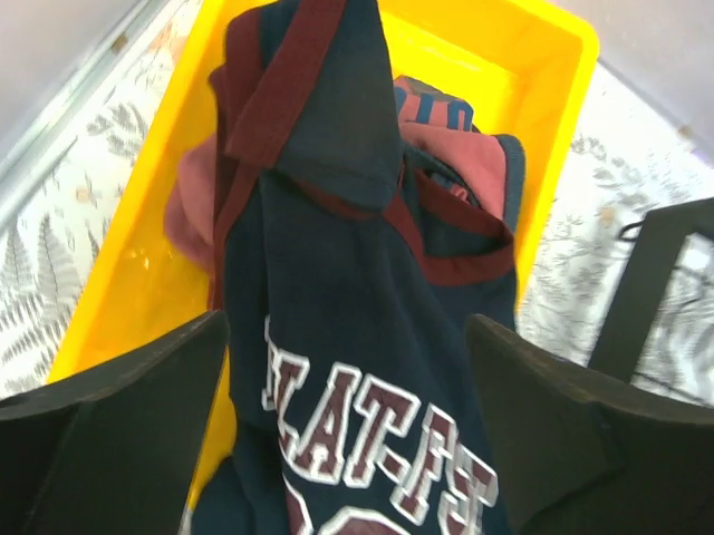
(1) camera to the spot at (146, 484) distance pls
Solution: 9.3 centimetres
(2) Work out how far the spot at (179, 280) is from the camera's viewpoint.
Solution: 29.7 centimetres
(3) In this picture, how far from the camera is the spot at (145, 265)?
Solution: 27.2 centimetres
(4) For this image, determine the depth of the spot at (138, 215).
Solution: 24.4 centimetres
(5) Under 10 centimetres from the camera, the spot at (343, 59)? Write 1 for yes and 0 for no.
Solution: 0
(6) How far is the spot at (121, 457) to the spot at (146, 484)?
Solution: 1.4 centimetres
